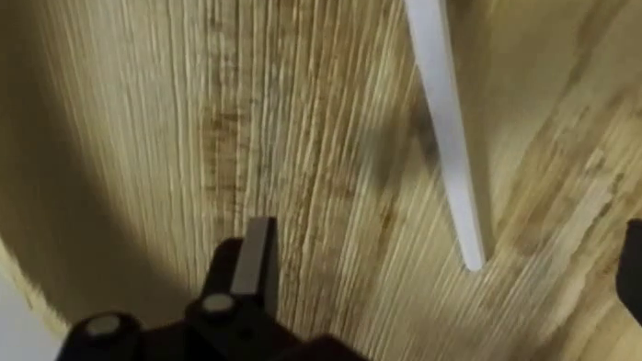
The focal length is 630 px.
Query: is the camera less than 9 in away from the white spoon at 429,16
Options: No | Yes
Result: Yes
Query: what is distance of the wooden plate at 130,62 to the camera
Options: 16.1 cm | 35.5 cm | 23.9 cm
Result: 16.1 cm
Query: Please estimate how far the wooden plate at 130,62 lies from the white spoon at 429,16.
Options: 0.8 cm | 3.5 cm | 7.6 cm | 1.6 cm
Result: 7.6 cm
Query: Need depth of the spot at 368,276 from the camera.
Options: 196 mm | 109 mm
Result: 196 mm
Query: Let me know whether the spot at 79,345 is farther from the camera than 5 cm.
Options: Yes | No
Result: Yes
